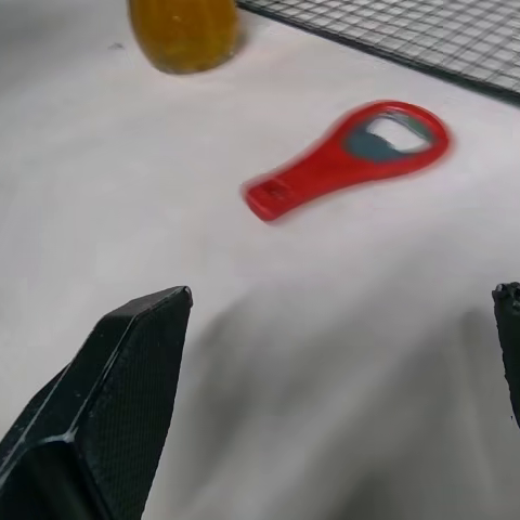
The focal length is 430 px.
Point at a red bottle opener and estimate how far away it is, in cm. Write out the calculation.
Location: (351, 156)
Endpoints: (244, 188), (440, 121)
Size in pixels = √((440 - 244)² + (188 - 121)²) = 207 px
Actual size ≈ 8.6 cm
Depth = focal length · actual size / size in pixels = 430 · 8.6 / 207 = 17.9 cm
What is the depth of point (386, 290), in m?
0.14
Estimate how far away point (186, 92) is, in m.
0.22
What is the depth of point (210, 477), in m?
0.10
